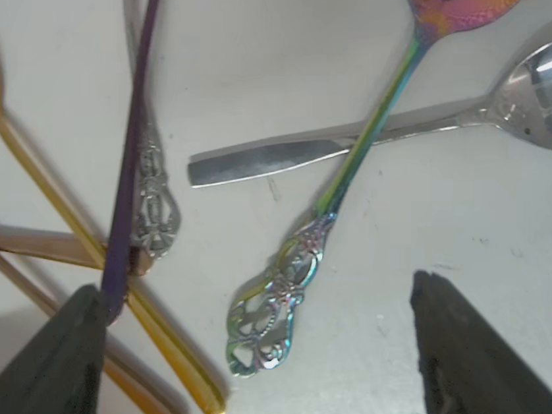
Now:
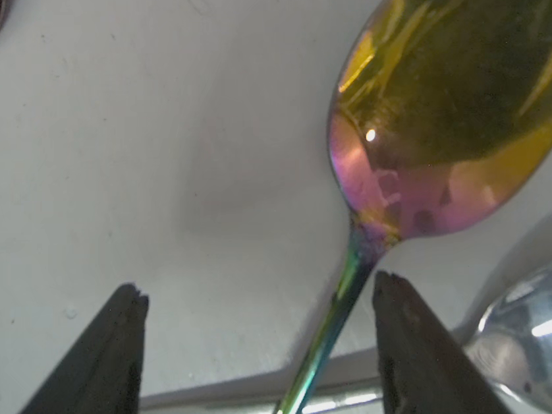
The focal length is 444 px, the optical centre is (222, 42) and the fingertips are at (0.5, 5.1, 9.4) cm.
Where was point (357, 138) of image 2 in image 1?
out of view
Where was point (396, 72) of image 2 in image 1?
out of view
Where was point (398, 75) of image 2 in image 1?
out of view
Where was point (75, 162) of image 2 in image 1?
out of view
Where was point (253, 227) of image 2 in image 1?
[348, 31]
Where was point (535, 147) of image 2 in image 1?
out of view
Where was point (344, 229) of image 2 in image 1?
[409, 26]
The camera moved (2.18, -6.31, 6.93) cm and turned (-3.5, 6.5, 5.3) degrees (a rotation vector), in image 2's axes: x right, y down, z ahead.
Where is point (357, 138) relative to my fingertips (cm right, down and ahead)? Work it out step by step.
Same point in image 1: out of view, so can't triangulate
Depth ≈ 9.5 cm
Right of the camera = (x − centre x) × depth / focal length = (357 − 222) × 9.5 / 444 = 2.9 cm
Down from the camera = (y − centre y) × depth / focal length = (138 − 42) × 9.5 / 444 = 2.1 cm
From the fingertips = (right, down, depth) − fingertips = (2.9, 2.1, 9.5) − (0.5, 5.1, 9.4) = (2.4, -3.0, 0.1) cm
Would closing now pinch that exact spot? no
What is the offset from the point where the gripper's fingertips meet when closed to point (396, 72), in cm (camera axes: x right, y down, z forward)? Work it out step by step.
Same point in image 1: out of view, so can't triangulate
Depth ≈ 9.2 cm
Right of the camera = (x − centre x) × depth / focal length = (396 − 222) × 9.2 / 444 = 3.6 cm
Down from the camera = (y − centre y) × depth / focal length = (72 − 42) × 9.2 / 444 = 0.6 cm
From the fingertips = (right, down, depth) − fingertips = (3.6, 0.6, 9.2) − (0.5, 5.1, 9.4) = (3.1, -4.5, -0.2) cm
Would closing now pinch that exact spot? no
